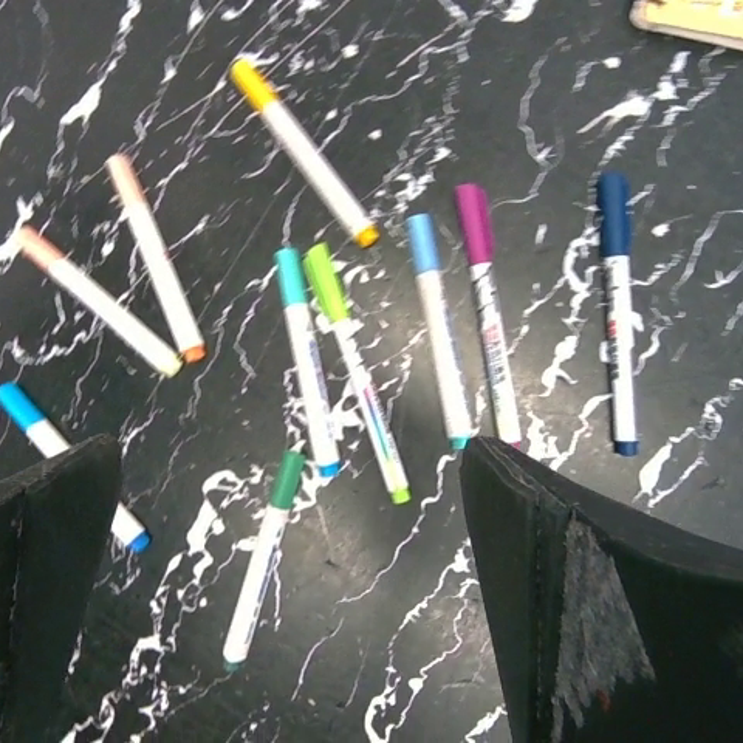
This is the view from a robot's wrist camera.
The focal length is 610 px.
**Which horizontal direction in the frame should the gripper slide to get away from the yellow cap at (x=257, y=92)?**
right

**To be placed on the yellow cap at (x=257, y=92), does the blue cap at (x=420, y=225) have to go down or up in the frame?**
up

**Toward the yellow cap at (x=257, y=92) in the image: is the green cap at (x=319, y=270) moved up or down?**
up

**Along the image's horizontal axis, which side of the blue cap at (x=420, y=225) do the jaws fall on?**
left

**If the gripper were moved 9 cm forward, would its fingertips pass beyond the green cap at (x=319, y=270)? Yes or no?**
no

**From the viewpoint of the camera, is the blue cap at (x=420, y=225) to the right or left of the teal cap at (x=288, y=259)?**
right

